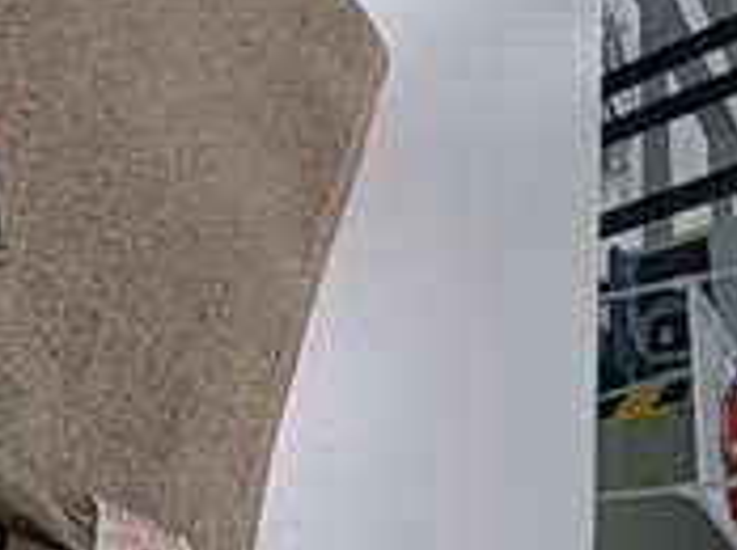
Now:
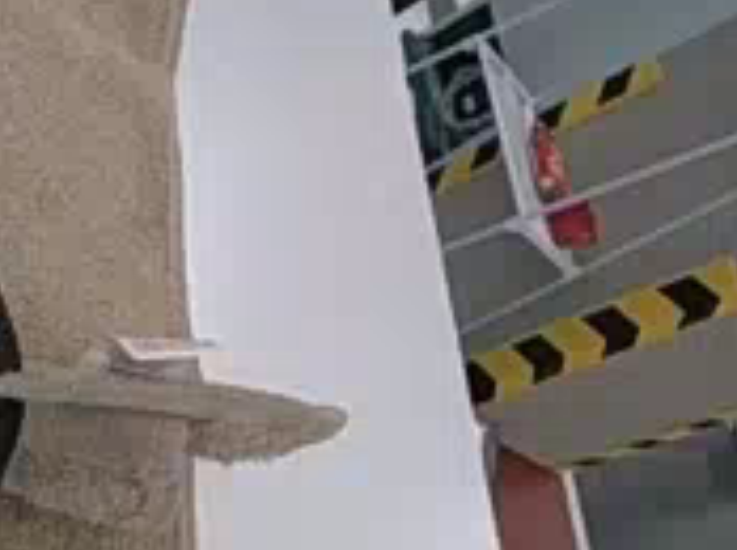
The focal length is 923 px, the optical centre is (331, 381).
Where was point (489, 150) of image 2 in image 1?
[678, 390]
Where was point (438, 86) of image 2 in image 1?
[636, 310]
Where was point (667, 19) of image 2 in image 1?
out of view
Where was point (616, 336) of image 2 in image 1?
out of view
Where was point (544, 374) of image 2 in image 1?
out of view
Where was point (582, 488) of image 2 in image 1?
out of view
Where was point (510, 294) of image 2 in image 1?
out of view
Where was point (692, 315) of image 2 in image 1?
out of view
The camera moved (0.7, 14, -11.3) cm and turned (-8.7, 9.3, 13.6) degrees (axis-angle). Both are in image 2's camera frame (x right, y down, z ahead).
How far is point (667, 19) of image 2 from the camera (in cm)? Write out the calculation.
Same point in image 1: out of view, so can't triangulate
Depth by eye ≈ 232.0 cm
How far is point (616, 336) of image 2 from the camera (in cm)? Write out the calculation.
Same point in image 1: out of view, so can't triangulate
Depth by eye ≈ 220.3 cm
